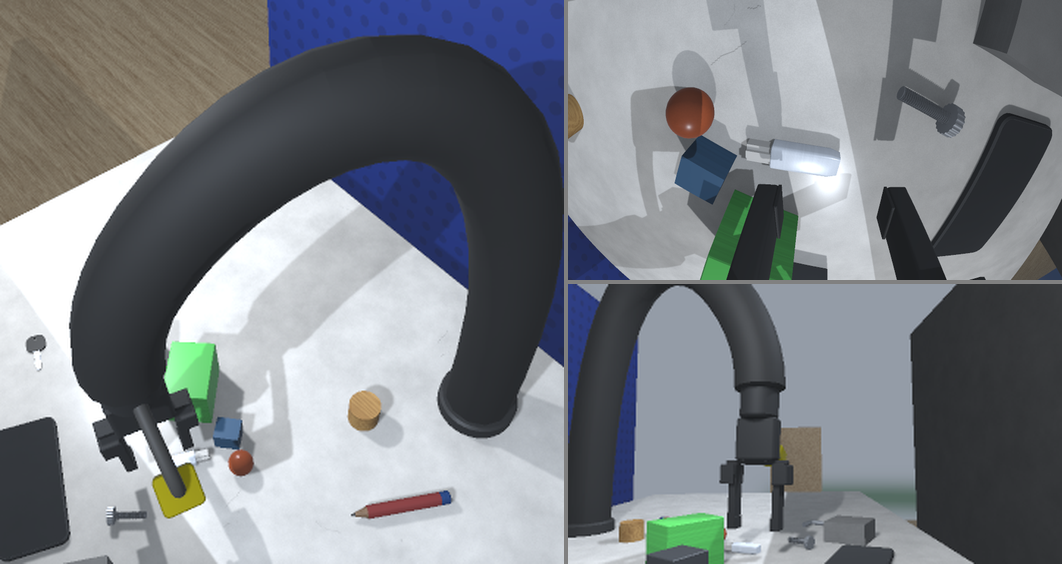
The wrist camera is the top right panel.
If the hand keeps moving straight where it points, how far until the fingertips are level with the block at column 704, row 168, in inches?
0.4 in
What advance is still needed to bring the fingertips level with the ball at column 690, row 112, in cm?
0.7 cm
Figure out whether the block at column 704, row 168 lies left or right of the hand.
left
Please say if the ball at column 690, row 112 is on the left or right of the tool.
left
